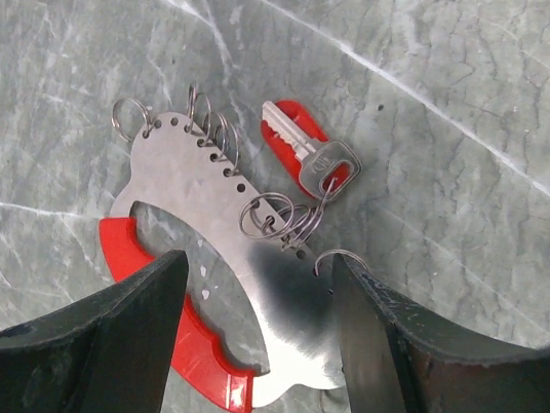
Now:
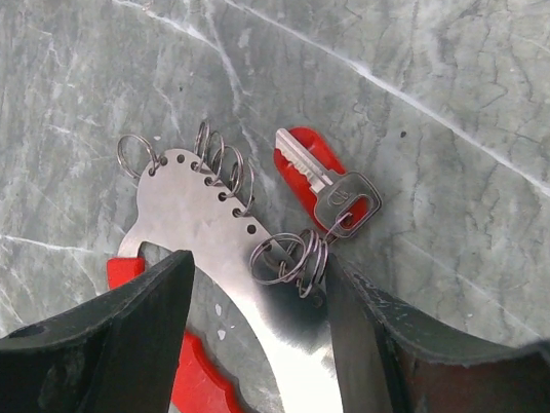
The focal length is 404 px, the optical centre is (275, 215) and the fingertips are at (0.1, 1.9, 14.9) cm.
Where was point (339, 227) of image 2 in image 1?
[322, 191]
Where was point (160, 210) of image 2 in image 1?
[153, 170]
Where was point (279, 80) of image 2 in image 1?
[267, 55]
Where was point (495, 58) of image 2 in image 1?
[465, 39]
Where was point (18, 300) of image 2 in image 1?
[7, 264]
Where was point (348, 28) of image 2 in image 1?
[333, 8]
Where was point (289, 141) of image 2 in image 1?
[276, 113]
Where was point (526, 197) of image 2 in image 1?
[488, 166]
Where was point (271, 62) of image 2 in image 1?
[260, 37]
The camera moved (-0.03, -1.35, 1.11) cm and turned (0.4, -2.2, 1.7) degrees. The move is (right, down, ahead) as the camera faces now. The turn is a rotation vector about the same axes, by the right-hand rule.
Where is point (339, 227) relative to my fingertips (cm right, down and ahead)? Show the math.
Match in image 1: (322, 191)
Lens distortion: small
With the camera's turn undone = (322, 191) rotated by (-0.4, 2.2, -1.7) degrees = (337, 192)
Disparity in y = 192 − 227 = -35 px
Pixels from centre = 192 − 215 = -23 px
Depth = (focal length × move down − pixels from centre × move ahead) / disparity = (404 × (-1.35) − (-23) × 1.11) / (-35) = (-545.4 − (-25.53)) / (-35) = -519.87 / (-35) = 14.9 cm
Right of the camera = (x − centre x) × depth / focal length = (339 − 275) × 14.9 / 404 = 2.4 cm
Down from the camera = (y − centre y) × depth / focal length = (227 − 215) × 14.9 / 404 = 0.4 cm
From the fingertips = (right, down, depth) − fingertips = (2.4, 0.4, 14.9) − (0.1, 1.9, 14.9) = (2.3, -1.5, 0.0) cm
Between the fingers? maybe
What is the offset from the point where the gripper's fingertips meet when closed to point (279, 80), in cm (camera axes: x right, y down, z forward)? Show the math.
Match in image 1: (267, 55)
Lens distortion: small
With the camera's turn undone = (267, 55) rotated by (-0.4, 2.2, -1.7) degrees = (278, 58)
Disparity in y = 58 − 80 = -22 px
Pixels from centre = 58 − 215 = -157 px
Depth = (focal length × move down − pixels from centre × move ahead) / disparity = (404 × (-1.35) − (-157) × 1.11) / (-22) = (-545.4 − (-174.27)) / (-22) = -371.13 / (-22) = 16.9 cm
Right of the camera = (x − centre x) × depth / focal length = (279 − 275) × 16.9 / 404 = 0.2 cm
Down from the camera = (y − centre y) × depth / focal length = (80 − 215) × 16.9 / 404 = -5.6 cm
From the fingertips = (right, down, depth) − fingertips = (0.2, -5.6, 16.9) − (0.1, 1.9, 14.9) = (0.1, -7.5, 2.0) cm
Between the fingers? no
